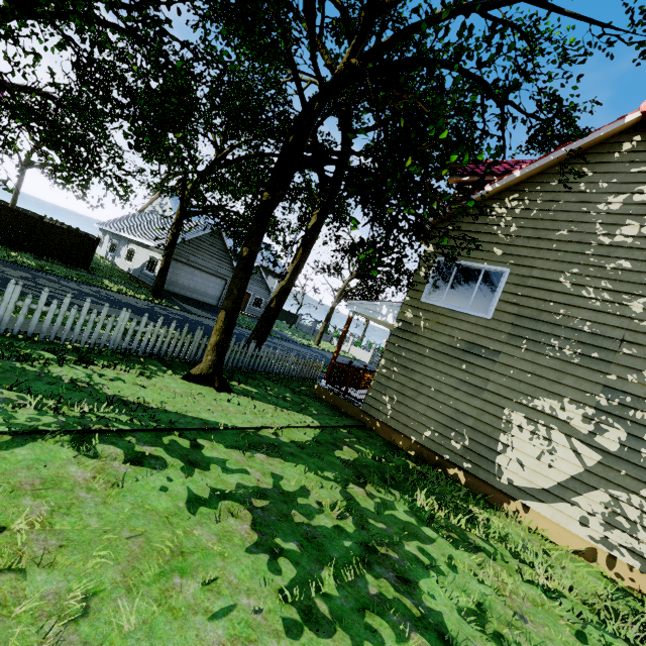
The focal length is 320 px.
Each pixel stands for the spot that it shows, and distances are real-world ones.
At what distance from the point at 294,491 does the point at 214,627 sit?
7.61ft

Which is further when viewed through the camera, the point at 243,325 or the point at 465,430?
the point at 243,325

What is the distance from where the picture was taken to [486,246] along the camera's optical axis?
28.9 ft

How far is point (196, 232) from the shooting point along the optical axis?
2452 cm

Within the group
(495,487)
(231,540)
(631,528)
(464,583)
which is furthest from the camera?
(495,487)

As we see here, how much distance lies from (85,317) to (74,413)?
3.60 m

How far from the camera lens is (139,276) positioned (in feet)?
82.3

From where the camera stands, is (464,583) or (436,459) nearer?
(464,583)

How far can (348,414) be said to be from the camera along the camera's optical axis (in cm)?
1019

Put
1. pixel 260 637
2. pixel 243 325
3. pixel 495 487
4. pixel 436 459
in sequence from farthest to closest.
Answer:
pixel 243 325
pixel 436 459
pixel 495 487
pixel 260 637

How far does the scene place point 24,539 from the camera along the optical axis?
2.55m

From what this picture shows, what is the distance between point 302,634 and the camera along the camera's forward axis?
8.76ft

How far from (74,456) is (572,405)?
8.81 meters

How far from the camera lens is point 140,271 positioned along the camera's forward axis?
2520 cm

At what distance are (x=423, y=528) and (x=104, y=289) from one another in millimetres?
18744

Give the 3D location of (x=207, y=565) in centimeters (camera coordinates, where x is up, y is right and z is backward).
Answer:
(-222, -106, -296)

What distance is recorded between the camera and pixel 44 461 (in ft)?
11.2

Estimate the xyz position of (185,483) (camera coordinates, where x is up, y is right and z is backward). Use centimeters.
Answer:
(-197, -169, -395)

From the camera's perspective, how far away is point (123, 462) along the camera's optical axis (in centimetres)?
390

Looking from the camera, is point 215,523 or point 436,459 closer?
point 215,523

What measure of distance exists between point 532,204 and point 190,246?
22.4 metres

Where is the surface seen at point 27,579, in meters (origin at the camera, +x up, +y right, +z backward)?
(-1.82, -2.09, -2.29)

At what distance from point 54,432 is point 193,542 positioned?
2316 millimetres
